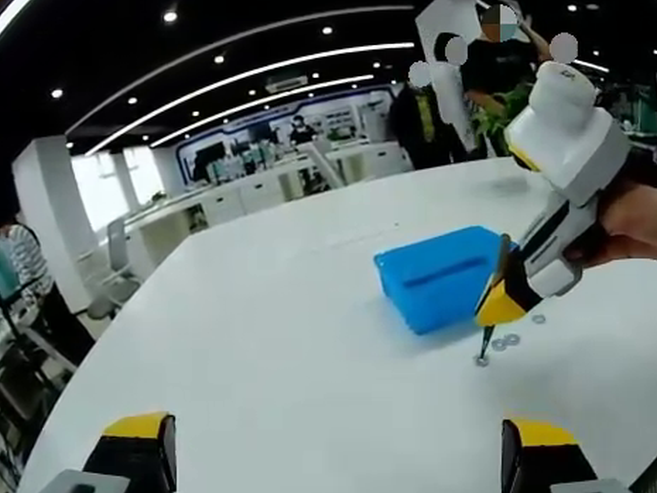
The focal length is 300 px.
Please tell me whether the washers at pixel [505, 342] or the blue container at pixel [445, 276] is farther from the camera.
Options: the washers | the blue container
the blue container

Estimate depth: pixel [225, 133].
Options: 191 cm | 512 cm | 313 cm | 117 cm
512 cm

Estimate how far from the lens pixel [346, 469] is.
Options: 5 cm | 34 cm | 9 cm | 18 cm
18 cm

Identify whichever of pixel [420, 304] and pixel [103, 276] lies farther from the camera.
Options: pixel [420, 304] | pixel [103, 276]
pixel [103, 276]

Please tell me the depth of pixel [276, 209] as seen from the camera.
Options: 171 cm | 108 cm | 269 cm | 424 cm
108 cm

